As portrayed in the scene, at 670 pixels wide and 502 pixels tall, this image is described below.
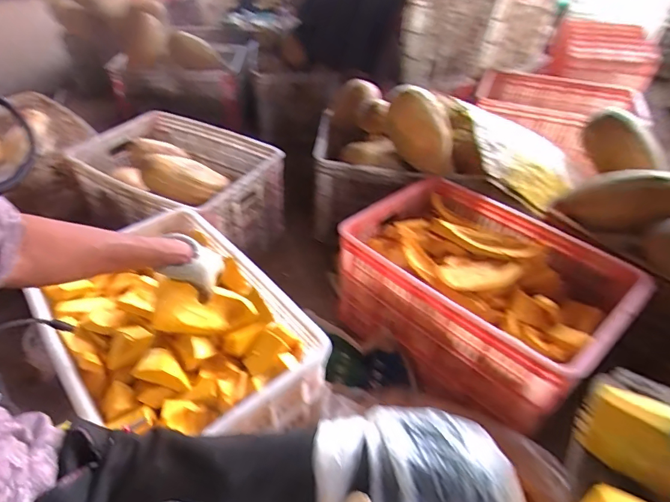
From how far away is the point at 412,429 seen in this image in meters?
0.333

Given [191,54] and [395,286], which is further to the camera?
[191,54]

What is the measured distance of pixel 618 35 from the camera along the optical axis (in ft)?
4.629

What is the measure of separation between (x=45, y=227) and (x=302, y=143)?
1.426m

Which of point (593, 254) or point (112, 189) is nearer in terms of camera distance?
point (593, 254)

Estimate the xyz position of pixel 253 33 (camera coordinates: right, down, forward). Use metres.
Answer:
(-0.407, -1.061, 2.053)

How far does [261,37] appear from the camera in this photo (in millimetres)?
1939

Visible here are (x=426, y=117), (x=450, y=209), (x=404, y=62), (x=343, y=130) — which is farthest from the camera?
(x=404, y=62)

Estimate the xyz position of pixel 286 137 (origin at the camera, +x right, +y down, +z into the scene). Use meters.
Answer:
(-0.214, -0.487, 1.808)

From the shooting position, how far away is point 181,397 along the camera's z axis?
0.630m

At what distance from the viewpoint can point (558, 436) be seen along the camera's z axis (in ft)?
2.365

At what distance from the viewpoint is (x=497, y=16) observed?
55.50 inches

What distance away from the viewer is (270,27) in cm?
185.2

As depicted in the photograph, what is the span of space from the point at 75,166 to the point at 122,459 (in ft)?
3.190

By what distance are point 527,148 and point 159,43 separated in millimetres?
1493

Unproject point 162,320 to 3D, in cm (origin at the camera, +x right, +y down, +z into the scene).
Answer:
(-28.2, 11.3, 64.7)

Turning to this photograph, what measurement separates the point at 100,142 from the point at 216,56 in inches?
30.59

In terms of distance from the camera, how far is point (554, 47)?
5.105 feet

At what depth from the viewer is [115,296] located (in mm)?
766

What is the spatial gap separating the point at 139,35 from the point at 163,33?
110 mm

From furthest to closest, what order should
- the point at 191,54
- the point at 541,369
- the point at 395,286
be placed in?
1. the point at 191,54
2. the point at 395,286
3. the point at 541,369

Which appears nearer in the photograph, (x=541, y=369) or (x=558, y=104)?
(x=541, y=369)

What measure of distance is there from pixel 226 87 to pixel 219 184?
0.681 metres
